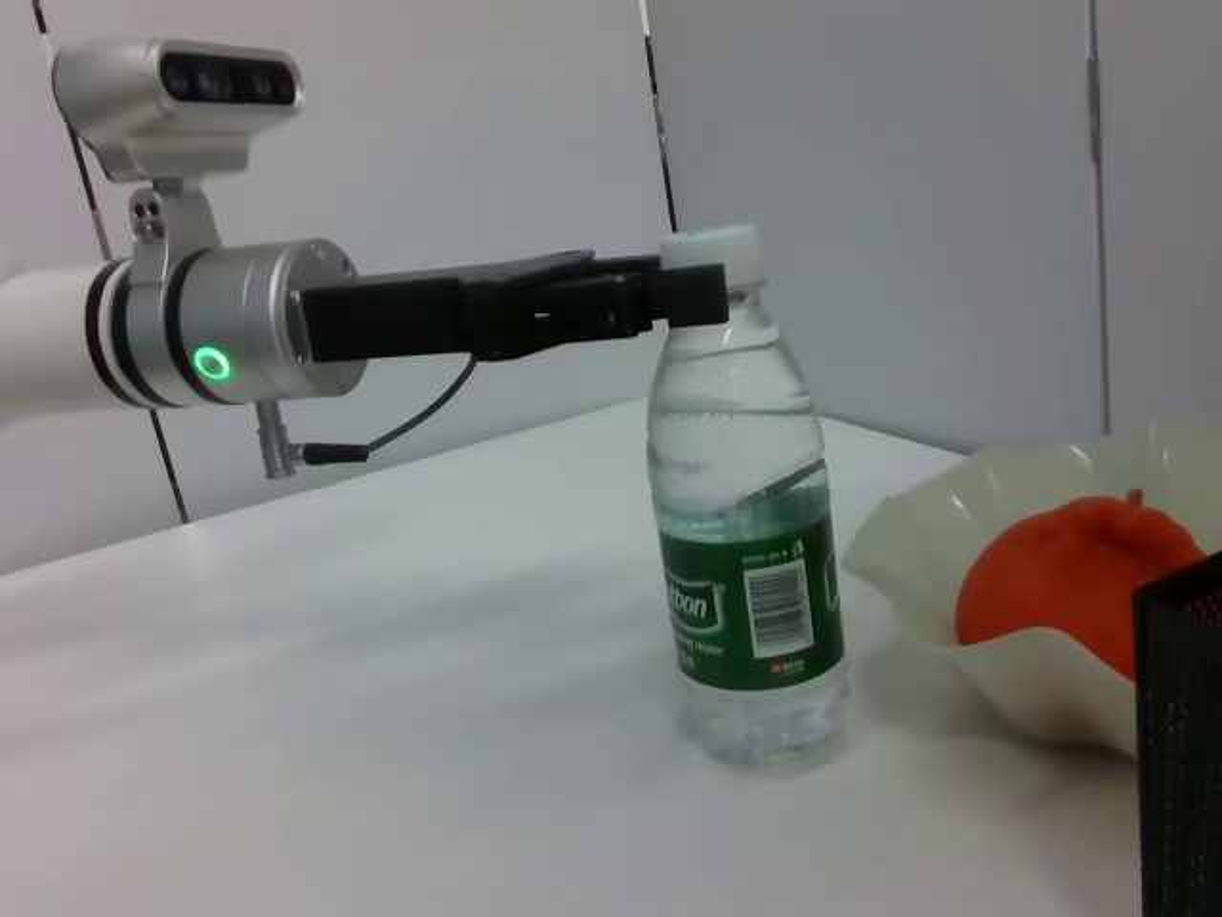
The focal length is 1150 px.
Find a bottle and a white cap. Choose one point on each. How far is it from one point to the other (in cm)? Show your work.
Bottle: at (736, 438), depth ≈ 35.5 cm
White cap: at (732, 247), depth ≈ 34.7 cm
Difference in the image plane ≈ 5.7 cm
Depth difference = 35.5 - 34.7 = 0.8 cm
Straight-line distance = sqrt(difference in the image plane^2 + depth difference^2) = sqrt(5.7^2 + 0.8^2) = 5.8 cm
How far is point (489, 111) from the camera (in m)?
0.82
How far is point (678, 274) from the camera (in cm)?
34.6
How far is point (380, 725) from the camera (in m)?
0.47
